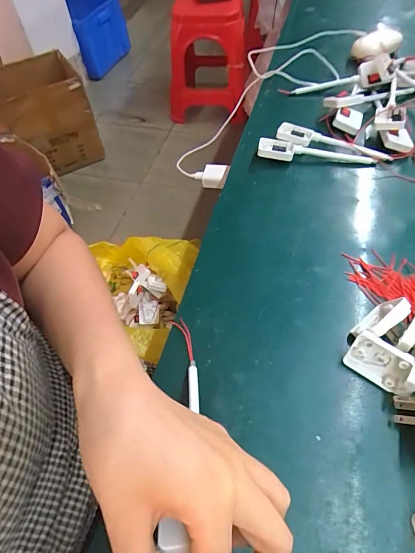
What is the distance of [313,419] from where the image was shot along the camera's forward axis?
0.998 ft

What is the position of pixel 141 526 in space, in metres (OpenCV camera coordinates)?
(-0.031, 0.119, 0.173)

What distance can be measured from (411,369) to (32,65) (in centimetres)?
165.2

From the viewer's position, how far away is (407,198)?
0.449 meters

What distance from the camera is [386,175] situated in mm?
483

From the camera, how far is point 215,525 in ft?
0.542

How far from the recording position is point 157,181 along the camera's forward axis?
1450 mm

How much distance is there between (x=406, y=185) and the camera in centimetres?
46.3

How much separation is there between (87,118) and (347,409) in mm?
1433

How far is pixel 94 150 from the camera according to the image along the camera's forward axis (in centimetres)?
144.9

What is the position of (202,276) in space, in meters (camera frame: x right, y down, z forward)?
(-0.005, 0.000, 0.396)

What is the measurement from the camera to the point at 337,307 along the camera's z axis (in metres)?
0.367

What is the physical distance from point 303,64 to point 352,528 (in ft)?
2.161

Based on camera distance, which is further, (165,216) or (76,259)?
(165,216)

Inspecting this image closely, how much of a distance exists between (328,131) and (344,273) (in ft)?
0.811

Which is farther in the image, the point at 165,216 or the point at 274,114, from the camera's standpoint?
the point at 165,216

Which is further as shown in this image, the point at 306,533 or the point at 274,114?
the point at 274,114

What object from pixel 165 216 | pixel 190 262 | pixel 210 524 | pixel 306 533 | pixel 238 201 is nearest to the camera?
pixel 210 524

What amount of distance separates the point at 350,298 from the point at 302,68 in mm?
448

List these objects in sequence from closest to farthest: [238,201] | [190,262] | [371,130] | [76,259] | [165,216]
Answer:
1. [76,259]
2. [238,201]
3. [371,130]
4. [190,262]
5. [165,216]

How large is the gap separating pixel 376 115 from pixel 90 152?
122.5 centimetres

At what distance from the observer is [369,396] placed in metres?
0.315

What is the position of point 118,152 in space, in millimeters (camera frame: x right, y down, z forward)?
(-442, -611, 1790)
